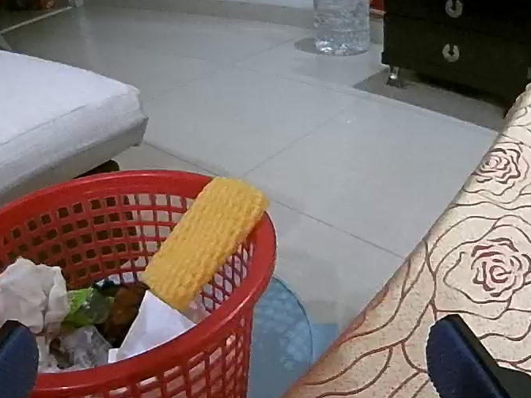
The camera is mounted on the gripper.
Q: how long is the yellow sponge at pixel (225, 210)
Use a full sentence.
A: Physically, the yellow sponge at pixel (225, 210) is about 7.9 cm in length.
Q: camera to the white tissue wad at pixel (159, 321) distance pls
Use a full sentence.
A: Looking through the camera, the white tissue wad at pixel (159, 321) is about 25.6 cm away.
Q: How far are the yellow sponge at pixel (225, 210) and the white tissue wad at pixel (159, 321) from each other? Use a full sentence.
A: Measured point to point, the yellow sponge at pixel (225, 210) and the white tissue wad at pixel (159, 321) are 7.1 cm apart.
